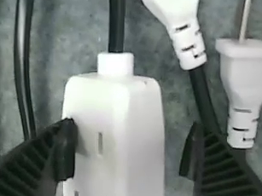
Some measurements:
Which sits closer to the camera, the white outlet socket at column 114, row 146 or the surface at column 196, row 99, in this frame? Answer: Closer: the white outlet socket at column 114, row 146
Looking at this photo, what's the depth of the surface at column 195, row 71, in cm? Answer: The depth is 13.9 centimetres.
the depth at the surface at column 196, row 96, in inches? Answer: 5.6 inches, roughly.
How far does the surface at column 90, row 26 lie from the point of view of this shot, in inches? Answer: Somewhere near 5.4 inches.
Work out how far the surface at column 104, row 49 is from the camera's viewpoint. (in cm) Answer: 13.9 centimetres, roughly.
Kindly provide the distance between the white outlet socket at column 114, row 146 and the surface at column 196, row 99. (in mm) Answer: They're about 40 millimetres apart.
